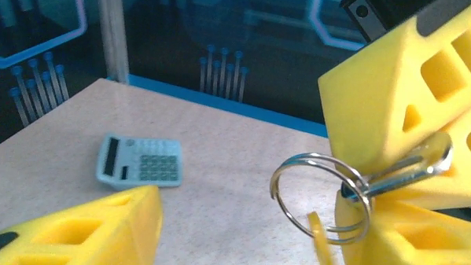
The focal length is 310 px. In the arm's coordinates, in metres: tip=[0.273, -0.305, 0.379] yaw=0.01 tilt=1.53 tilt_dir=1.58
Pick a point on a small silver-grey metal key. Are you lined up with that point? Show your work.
Small silver-grey metal key: pixel (413, 164)
Where the gripper would land if lowered straight down: below the image
Offset right in the image ≈ 0.030 m
Offset up in the image ≈ -0.017 m (measured parallel to the ground, though from here the point appears above the landing spot)
Image right, in the arm's axes = (cos(yaw), sin(yaw)) = (cos(0.01), sin(0.01)) = (1.000, 0.010)
Image up, in the arm's axes = (-sin(yaw), cos(yaw)) = (-0.010, 1.000)
Move = offset right × image right + offset up × image up = 0.030 × (1.000, 0.010) + (-0.017) × (-0.010, 1.000) = (0.030, -0.017) m
New position = tip + move = (0.273, -0.305) + (0.030, -0.017) = (0.303, -0.322) m
Length of the move = √(0.030² + (-0.017)²) = 0.034 m
Lined up (within 0.02 m)? 0.034 ≥ 0.02, so no
